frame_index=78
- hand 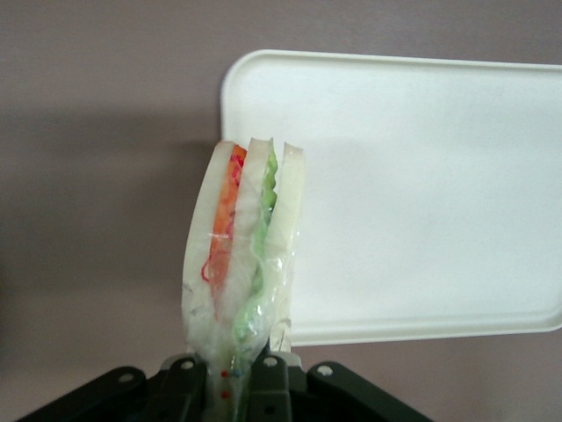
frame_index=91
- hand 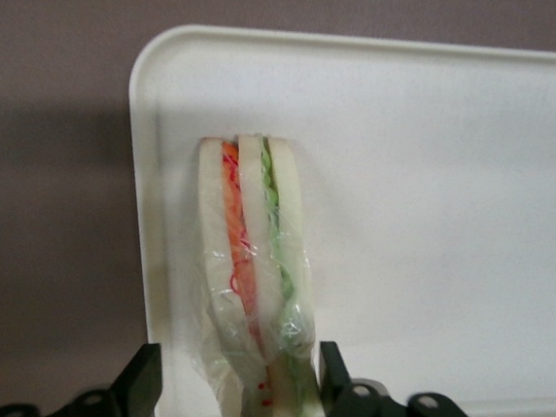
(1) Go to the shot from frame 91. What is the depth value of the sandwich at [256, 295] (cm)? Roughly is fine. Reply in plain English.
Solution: Roughly 14cm.
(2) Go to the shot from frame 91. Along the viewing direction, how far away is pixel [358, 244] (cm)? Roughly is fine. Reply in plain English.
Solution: Estimated at 24cm.
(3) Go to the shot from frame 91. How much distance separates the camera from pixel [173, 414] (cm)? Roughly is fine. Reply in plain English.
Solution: 26cm, roughly.
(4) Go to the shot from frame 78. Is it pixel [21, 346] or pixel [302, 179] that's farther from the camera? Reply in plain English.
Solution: Pixel [21, 346] lies farther out.
